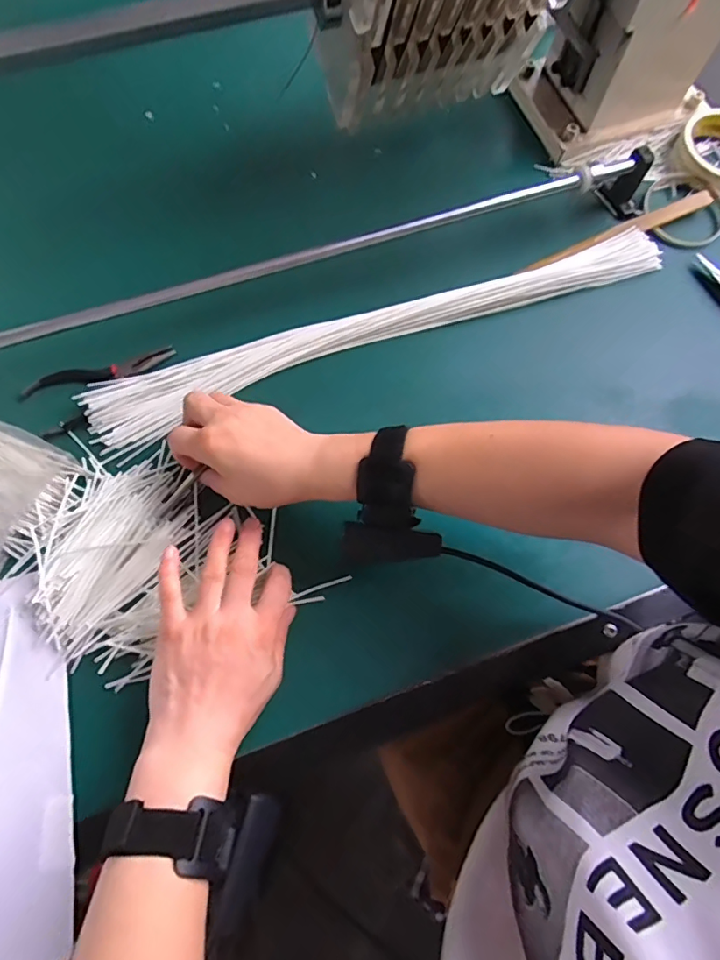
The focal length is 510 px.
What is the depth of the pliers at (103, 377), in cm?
43.3
